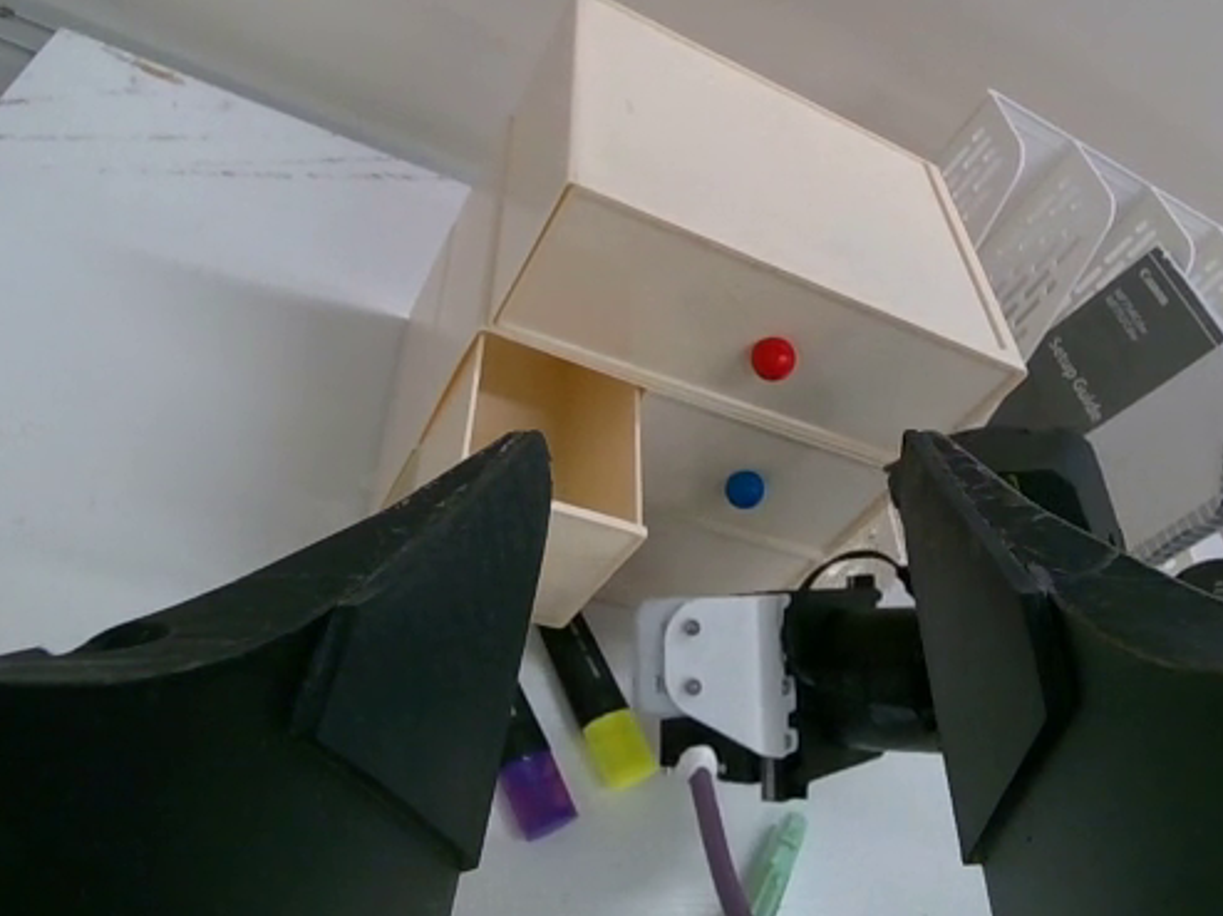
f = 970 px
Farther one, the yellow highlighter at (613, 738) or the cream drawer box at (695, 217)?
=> the yellow highlighter
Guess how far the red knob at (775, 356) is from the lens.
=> roughly 16.2 in
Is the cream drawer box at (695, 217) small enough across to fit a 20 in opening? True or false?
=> true
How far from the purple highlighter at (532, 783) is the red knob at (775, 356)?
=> roughly 8.5 in
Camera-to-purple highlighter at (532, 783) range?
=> roughly 16.7 in
